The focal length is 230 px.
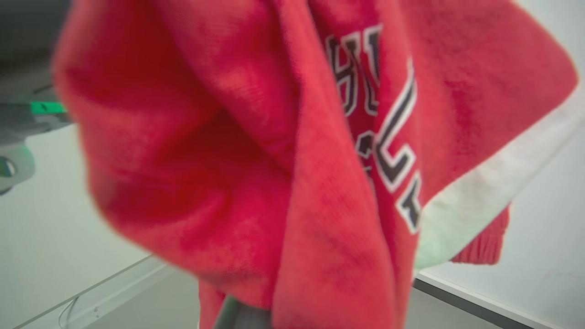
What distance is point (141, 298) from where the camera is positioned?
0.609 metres

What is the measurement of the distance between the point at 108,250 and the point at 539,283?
1.078 metres

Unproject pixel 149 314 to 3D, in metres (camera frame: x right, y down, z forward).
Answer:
(-0.367, 0.339, 0.559)

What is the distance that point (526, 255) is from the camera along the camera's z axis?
18.72 inches

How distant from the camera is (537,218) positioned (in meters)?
0.442

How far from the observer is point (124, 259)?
2.112 feet

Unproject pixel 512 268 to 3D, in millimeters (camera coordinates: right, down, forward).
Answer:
(516, 203, 501)

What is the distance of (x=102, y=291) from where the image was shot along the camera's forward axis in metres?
0.598

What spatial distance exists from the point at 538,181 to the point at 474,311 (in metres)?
0.366

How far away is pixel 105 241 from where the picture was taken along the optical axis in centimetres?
58.9

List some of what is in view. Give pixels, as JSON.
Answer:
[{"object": "cloth", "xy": [283, 150]}]

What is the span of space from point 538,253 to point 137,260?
40.86 inches

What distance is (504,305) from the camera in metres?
0.522

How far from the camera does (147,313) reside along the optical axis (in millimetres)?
563
